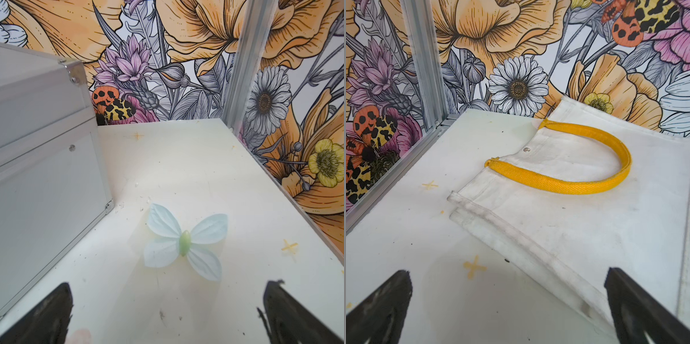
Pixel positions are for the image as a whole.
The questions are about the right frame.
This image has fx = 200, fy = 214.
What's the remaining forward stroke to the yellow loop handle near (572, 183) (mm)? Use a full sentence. In the gripper's forward direction, the gap from the tips to the yellow loop handle near (572, 183) measures 135 mm.
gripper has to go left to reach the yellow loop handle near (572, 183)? Nope
